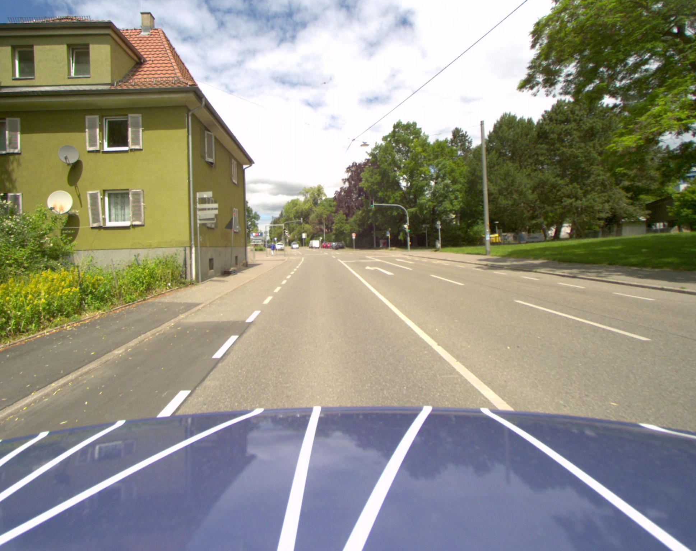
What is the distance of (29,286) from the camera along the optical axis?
20.2 ft

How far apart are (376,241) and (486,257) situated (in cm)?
3396

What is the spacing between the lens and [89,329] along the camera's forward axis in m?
6.06

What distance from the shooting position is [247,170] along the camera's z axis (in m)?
19.7

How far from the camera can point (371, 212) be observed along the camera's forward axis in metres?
51.3

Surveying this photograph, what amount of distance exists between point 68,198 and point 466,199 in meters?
40.6

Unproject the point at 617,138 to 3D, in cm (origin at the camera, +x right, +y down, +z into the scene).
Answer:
(1000, -516, 1284)

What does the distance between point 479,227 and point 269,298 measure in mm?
53724

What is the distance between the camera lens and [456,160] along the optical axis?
46.4 meters

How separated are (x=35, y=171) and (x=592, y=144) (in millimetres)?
44938

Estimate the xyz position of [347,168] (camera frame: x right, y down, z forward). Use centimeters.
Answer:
(-51, -2512, 7467)

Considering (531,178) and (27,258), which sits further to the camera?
(531,178)

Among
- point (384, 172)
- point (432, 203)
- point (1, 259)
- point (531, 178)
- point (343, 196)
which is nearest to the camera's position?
point (1, 259)

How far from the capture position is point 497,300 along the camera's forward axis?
29.7 ft

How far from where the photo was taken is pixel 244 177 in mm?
19617

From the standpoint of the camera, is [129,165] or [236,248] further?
[236,248]

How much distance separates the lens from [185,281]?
11257mm

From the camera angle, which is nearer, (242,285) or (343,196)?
(242,285)

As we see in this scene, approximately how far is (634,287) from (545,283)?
2302 millimetres

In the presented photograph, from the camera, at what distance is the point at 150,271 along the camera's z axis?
362 inches

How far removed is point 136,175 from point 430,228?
44.1 meters

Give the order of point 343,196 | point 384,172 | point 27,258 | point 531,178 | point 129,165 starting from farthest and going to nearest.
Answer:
point 343,196 → point 384,172 → point 531,178 → point 129,165 → point 27,258

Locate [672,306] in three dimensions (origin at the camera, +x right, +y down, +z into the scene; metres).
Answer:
(7.35, 0.66, 8.34)
